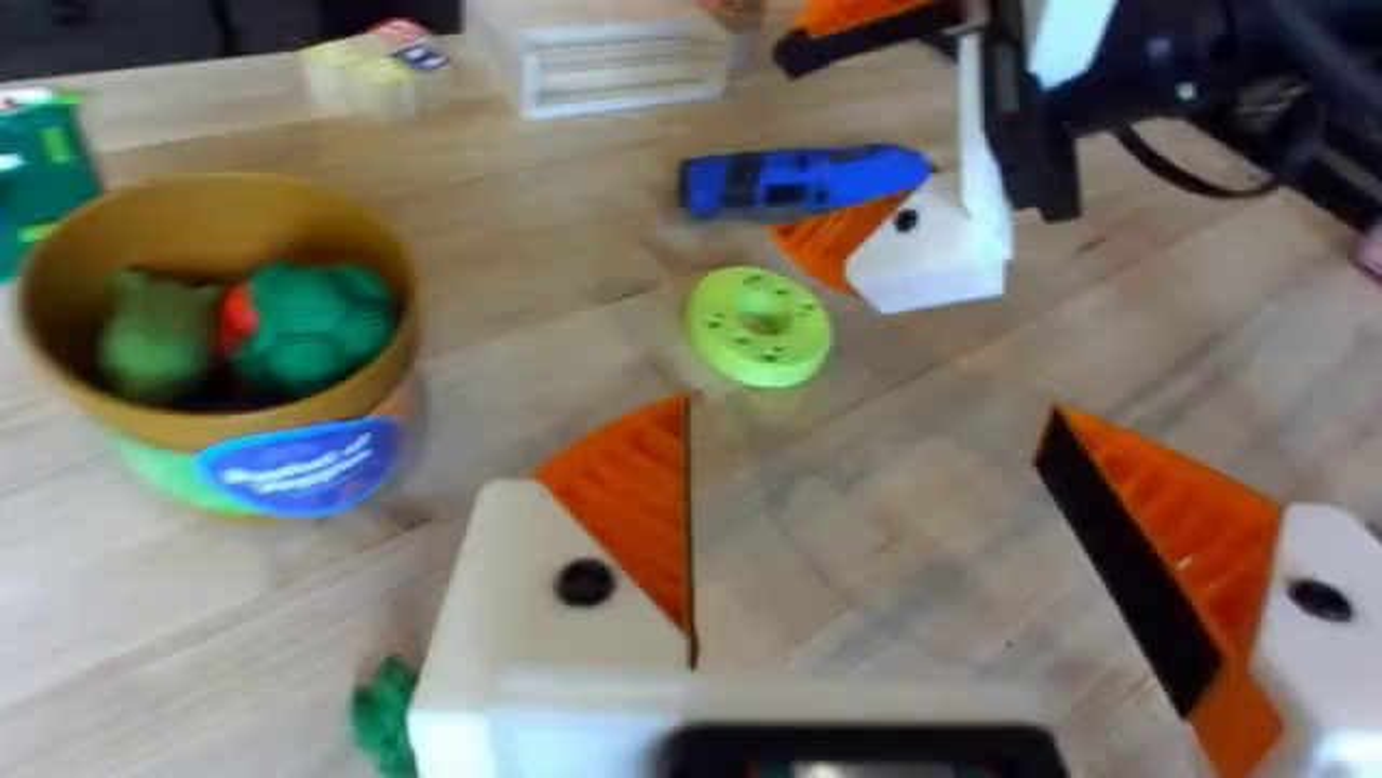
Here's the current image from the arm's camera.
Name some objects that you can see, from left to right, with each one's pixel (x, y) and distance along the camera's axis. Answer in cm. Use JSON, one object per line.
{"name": "green toy vegetable", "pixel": [156, 342], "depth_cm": 29.2}
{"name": "brown bowl", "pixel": [221, 225], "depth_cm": 35.2}
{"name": "red toy", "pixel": [238, 316], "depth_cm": 33.0}
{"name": "dark green object", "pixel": [316, 325], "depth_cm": 29.8}
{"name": "dark green object", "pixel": [378, 709], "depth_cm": 29.2}
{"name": "white wooden box", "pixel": [549, 57], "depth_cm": 58.0}
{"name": "lime green ring", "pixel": [754, 327], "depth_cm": 48.9}
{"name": "blue tool", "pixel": [782, 184], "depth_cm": 54.6}

